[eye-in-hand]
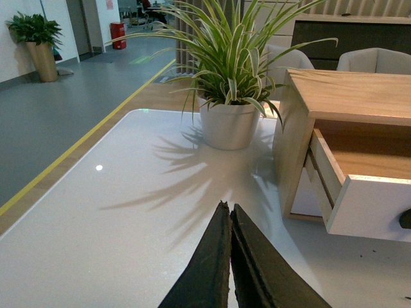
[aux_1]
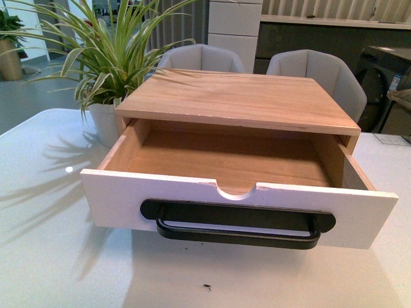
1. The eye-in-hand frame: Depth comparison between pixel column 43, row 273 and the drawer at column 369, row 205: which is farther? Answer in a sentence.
Between pixel column 43, row 273 and the drawer at column 369, row 205, the one lying at greater depth is pixel column 43, row 273.
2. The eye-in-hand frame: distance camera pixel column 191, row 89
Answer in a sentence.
Looking through the camera, pixel column 191, row 89 is about 63.4 cm away.
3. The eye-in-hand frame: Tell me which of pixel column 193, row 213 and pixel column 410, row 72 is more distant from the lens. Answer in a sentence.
Between pixel column 410, row 72 and pixel column 193, row 213, the one that lies farther from the camera is pixel column 410, row 72.
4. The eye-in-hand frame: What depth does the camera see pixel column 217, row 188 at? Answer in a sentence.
In camera coordinates, pixel column 217, row 188 has a depth of 54.8 cm.
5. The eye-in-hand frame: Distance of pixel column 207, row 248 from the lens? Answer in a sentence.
Pixel column 207, row 248 appears at a camera distance of 7.2 cm.
